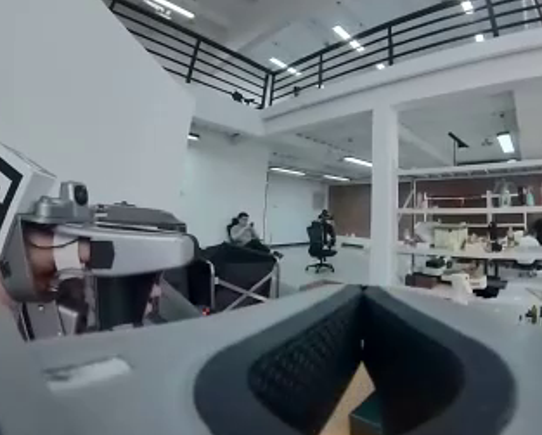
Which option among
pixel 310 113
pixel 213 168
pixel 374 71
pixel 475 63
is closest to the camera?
pixel 475 63

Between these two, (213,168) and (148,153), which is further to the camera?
(213,168)

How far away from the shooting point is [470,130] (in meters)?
3.242

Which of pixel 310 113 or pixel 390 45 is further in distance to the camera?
pixel 310 113

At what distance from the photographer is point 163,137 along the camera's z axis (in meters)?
2.082

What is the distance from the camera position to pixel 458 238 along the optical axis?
2.145m

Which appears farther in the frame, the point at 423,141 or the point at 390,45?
the point at 423,141

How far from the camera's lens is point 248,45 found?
512.6cm

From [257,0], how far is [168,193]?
5.257m

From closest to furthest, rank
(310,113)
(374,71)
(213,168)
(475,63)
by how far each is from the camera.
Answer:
(475,63)
(374,71)
(310,113)
(213,168)

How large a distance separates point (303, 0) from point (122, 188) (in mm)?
4384

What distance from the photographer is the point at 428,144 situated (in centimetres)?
394.7

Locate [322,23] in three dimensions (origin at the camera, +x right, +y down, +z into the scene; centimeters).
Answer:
(92.3, -442.0, 492.5)

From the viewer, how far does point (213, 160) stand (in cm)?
509.9

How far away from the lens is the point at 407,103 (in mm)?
2325

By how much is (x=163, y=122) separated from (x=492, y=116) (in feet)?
13.227

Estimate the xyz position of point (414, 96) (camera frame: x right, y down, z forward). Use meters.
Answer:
(1.436, -1.232, 2.204)

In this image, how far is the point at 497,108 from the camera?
2.320 m

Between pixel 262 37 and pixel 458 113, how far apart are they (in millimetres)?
4218

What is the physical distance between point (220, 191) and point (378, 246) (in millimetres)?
3415

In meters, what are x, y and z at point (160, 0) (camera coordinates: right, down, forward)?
(-2.762, -4.312, 4.590)

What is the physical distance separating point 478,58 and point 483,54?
0.061 meters

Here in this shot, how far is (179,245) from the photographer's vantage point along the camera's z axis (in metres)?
0.238
